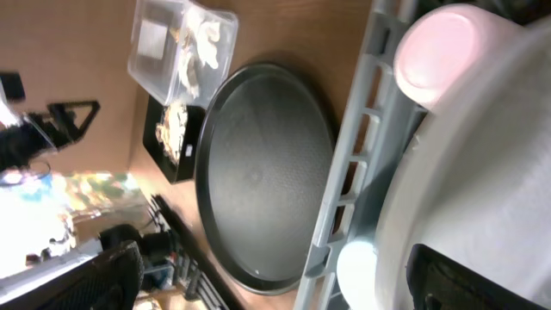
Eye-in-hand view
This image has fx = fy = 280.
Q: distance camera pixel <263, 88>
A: 45.1 cm from the camera.
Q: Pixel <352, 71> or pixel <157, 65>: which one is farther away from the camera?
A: Pixel <157, 65> is deeper.
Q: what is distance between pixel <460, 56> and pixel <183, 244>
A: 61.6 cm
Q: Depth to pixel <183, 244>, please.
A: About 62.4 cm.
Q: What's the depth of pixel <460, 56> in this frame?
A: Close to 15.2 cm.
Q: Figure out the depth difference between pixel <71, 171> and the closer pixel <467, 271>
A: 91.6 cm farther.
